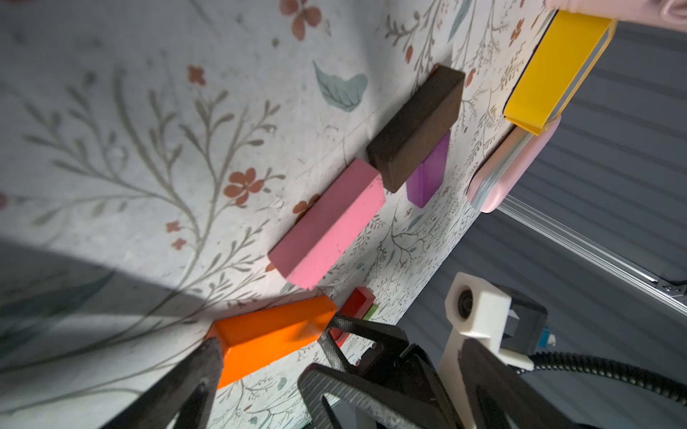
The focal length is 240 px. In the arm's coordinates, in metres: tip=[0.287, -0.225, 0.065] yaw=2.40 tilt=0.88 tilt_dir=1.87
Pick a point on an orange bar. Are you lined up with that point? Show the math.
Orange bar: at (261, 335)
Where the gripper would land, going straight down: (272, 271)
Error right in the image ≈ -0.020 m
Error up in the image ≈ -0.018 m
Image right, in the arm's axes = (cos(yaw), sin(yaw)) = (cos(2.40), sin(2.40)) = (-0.737, 0.675)
Image up, in the arm's axes = (-sin(yaw), cos(yaw)) = (-0.675, -0.737)
Move = error right * image right + error up * image up = -0.020 * (-0.737, 0.675) + (-0.018) * (-0.675, -0.737) = (0.027, 0.000) m
Target = tip + move = (0.287, -0.225) + (0.027, 0.000) = (0.314, -0.225) m
Distance to move = sqrt(0.027^2 + 0.000^2) = 0.027 m
Lined up (within 0.02 m)? 0.027 >= 0.02, so no
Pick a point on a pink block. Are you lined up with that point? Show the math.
Pink block: at (311, 247)
Where the gripper would land, going straight down: (272, 271)
Error right in the image ≈ 0.015 m
Error up in the image ≈ 0.018 m
Image right, in the arm's axes = (cos(yaw), sin(yaw)) = (cos(2.40), sin(2.40)) = (-0.737, 0.675)
Image up, in the arm's axes = (-sin(yaw), cos(yaw)) = (-0.675, -0.737)
Move = error right * image right + error up * image up = 0.015 * (-0.737, 0.675) + 0.018 * (-0.675, -0.737) = (-0.023, -0.003) m
Target = tip + move = (0.287, -0.225) + (-0.023, -0.003) = (0.264, -0.228) m
Distance to move = sqrt((-0.023)^2 + (-0.003)^2) = 0.023 m
Lined up (within 0.02 m)? 0.023 >= 0.02, so no
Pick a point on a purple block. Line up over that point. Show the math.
Purple block: at (423, 183)
Where the gripper would land, going straight down: (272, 271)
Error right in the image ≈ 0.107 m
Error up in the image ≈ -0.008 m (as if seen from straight overhead; perspective puts the point's pixel above the landing spot)
Image right, in the arm's axes = (cos(yaw), sin(yaw)) = (cos(2.40), sin(2.40)) = (-0.737, 0.675)
Image up, in the arm's axes = (-sin(yaw), cos(yaw)) = (-0.675, -0.737)
Move = error right * image right + error up * image up = 0.107 * (-0.737, 0.675) + (-0.008) * (-0.675, -0.737) = (-0.073, 0.078) m
Target = tip + move = (0.287, -0.225) + (-0.073, 0.078) = (0.214, -0.147) m
Distance to move = sqrt((-0.073)^2 + 0.078^2) = 0.107 m
Lined up before the move (within 0.02 m)? 0.107 >= 0.02, so no
